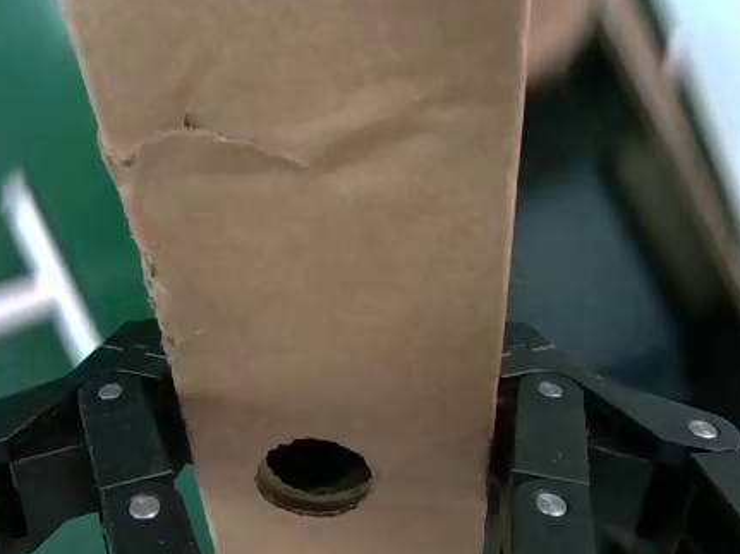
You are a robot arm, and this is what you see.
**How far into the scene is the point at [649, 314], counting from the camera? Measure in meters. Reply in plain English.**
Maybe 0.624m.

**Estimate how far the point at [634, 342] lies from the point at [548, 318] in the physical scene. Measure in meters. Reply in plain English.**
Roughly 0.067m in a straight line.

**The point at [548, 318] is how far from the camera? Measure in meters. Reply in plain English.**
0.645m.

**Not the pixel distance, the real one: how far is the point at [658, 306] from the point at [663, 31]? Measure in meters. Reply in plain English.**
Roughly 0.210m in a straight line.

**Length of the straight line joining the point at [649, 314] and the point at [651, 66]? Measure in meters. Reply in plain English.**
About 0.196m apart.

